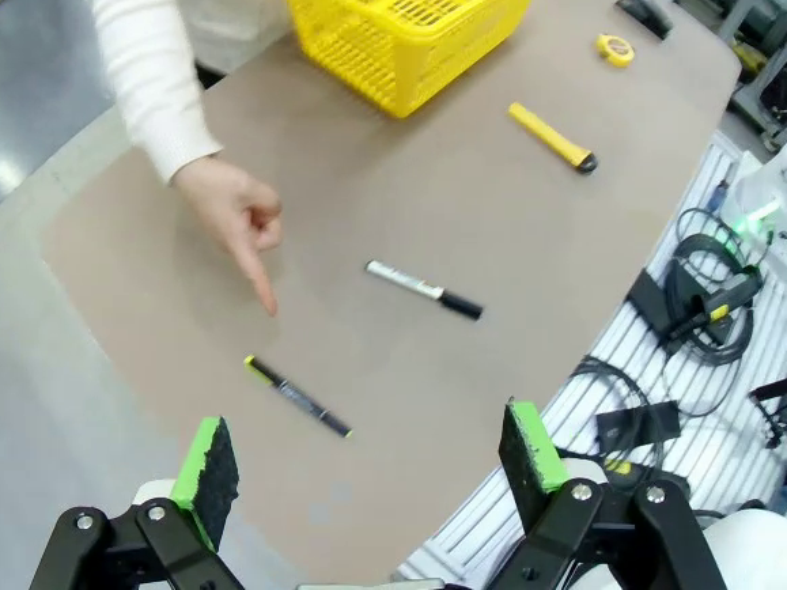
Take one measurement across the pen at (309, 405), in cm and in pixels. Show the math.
True size ≈ 13.5 cm
Edge pixels: (246, 358), (349, 436)
Apparent size = √((349 - 246)² + (436 - 358)²) = 129 px
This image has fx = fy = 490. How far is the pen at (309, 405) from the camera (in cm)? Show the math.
Distance = focal length · true size / apparent size = 490 · 13.5 / 129 = 51.3 cm
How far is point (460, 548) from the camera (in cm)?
57.6
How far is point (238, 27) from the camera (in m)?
0.655
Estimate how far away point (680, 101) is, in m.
0.660
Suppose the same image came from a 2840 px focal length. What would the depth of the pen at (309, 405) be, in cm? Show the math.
Distance = focal length · true size / apparent size = 2840 · 13.5 / 129 = 297.2 cm
